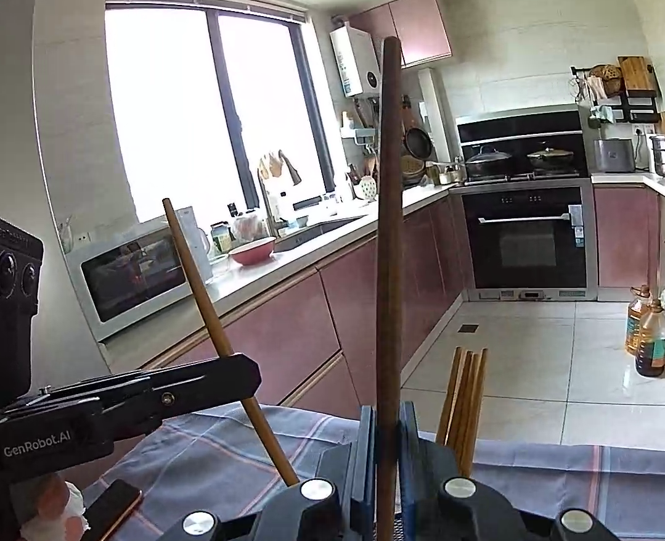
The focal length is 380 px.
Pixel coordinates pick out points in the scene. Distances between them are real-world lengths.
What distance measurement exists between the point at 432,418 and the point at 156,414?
5.128 feet

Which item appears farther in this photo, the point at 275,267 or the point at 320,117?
the point at 320,117

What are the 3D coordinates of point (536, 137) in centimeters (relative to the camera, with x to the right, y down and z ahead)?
(132.2, -94.3, 217.1)

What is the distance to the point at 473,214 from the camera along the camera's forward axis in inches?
89.56

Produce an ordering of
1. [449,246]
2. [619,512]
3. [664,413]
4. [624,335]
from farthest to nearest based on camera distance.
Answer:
[449,246], [624,335], [664,413], [619,512]

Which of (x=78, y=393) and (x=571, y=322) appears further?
(x=571, y=322)

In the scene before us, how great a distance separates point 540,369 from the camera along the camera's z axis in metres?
1.564

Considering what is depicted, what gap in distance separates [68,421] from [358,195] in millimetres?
2457

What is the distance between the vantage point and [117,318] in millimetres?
906

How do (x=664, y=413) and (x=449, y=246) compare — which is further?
(x=449, y=246)

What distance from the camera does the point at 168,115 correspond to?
1.559m

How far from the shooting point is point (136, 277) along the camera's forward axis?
3.102 ft

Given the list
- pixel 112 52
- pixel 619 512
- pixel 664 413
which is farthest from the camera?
pixel 112 52

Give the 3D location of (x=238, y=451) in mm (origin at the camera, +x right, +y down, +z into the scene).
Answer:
(-133, 237, 459)

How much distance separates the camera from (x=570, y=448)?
0.288 m

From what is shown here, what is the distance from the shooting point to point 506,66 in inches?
89.53

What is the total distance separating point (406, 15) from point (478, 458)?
2.895 meters

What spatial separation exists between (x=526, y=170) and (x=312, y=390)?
6.407 feet

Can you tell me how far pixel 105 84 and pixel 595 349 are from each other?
8.304ft

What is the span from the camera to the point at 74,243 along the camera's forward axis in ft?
3.609

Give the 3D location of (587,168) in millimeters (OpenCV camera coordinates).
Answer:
(1627, -741, 2012)

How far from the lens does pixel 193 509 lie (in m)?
0.363

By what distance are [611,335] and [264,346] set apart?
175.6cm
